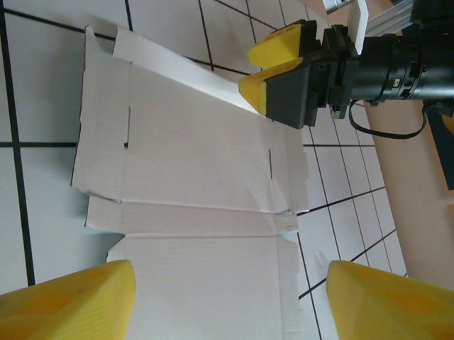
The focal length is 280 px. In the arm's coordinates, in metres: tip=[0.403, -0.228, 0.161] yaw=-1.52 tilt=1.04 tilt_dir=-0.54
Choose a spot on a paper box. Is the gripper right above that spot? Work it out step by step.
Paper box: at (185, 171)
Spot straight below the gripper: (82, 271)
Error right in the picture ~ 0.080 m
Error up in the picture ~ 0.093 m
Picture right, in the arm's axes = (cos(yaw), sin(yaw)) = (cos(-1.52), sin(-1.52)) = (0.051, -0.999)
Picture up, in the arm's axes = (-sin(yaw), cos(yaw)) = (0.999, 0.051)
Move = error right * picture right + error up * picture up = 0.080 * (0.051, -0.999) + 0.093 * (0.999, 0.051) = (0.097, -0.075) m
New position = tip + move = (0.403, -0.228) + (0.097, -0.075) = (0.500, -0.303) m
Length of the move = sqrt(0.097**2 + (-0.075)**2) = 0.123 m
Lined up (within 0.02 m)? 0.123 >= 0.02, so no
